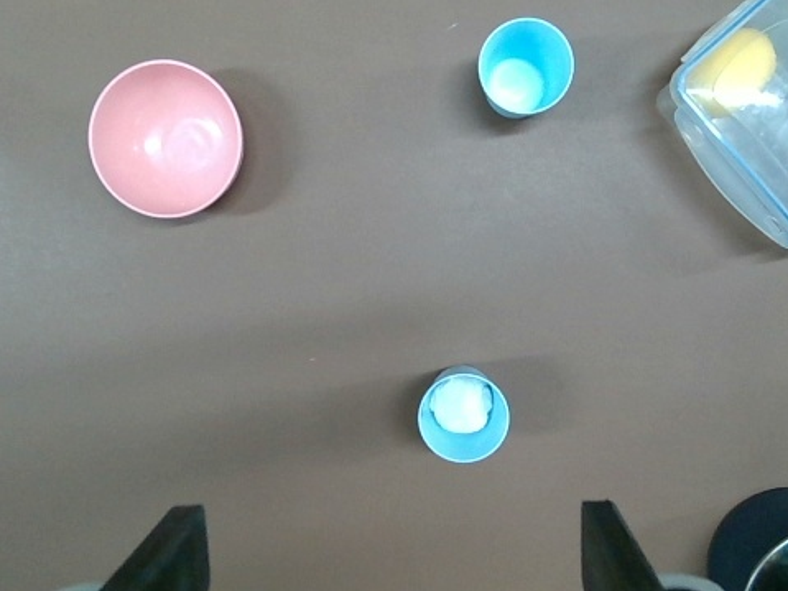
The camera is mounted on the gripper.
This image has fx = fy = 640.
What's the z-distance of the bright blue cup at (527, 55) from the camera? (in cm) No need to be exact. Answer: 57
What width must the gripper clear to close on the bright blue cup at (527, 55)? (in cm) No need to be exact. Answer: 8
